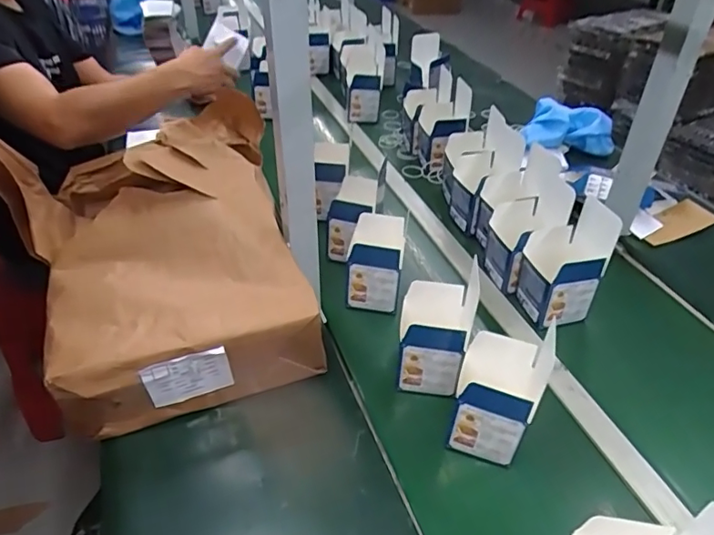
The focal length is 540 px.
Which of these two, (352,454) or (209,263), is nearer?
(352,454)

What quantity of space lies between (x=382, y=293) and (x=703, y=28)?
0.551 m

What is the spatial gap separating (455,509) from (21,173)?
32.67 inches

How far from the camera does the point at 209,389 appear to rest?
0.651 m

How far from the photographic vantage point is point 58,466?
1.405m

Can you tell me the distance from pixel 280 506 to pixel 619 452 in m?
0.401

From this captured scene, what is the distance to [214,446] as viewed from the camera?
694 mm

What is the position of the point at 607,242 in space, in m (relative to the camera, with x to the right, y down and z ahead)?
(0.335, -0.033, 0.715)

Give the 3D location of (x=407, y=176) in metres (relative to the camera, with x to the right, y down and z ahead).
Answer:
(0.106, -0.192, 1.121)

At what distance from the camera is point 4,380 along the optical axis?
147.0 centimetres

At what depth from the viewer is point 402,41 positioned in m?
1.408

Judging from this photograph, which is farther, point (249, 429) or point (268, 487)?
point (249, 429)

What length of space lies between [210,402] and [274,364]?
9.2cm

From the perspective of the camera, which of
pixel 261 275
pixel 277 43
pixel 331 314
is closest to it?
pixel 277 43

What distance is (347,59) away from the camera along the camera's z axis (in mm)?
1351

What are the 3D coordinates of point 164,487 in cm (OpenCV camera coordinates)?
(-23.0, 26.2, 63.8)

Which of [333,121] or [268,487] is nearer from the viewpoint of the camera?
[268,487]

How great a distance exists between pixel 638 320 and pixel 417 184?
499 mm

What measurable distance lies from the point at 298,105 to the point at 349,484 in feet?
1.395

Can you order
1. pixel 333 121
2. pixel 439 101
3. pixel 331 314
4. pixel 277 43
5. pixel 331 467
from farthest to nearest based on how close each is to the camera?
pixel 333 121, pixel 439 101, pixel 331 314, pixel 331 467, pixel 277 43

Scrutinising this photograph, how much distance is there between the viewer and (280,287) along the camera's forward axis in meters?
0.658

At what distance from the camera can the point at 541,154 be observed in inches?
33.65

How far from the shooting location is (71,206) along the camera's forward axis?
94.2 centimetres
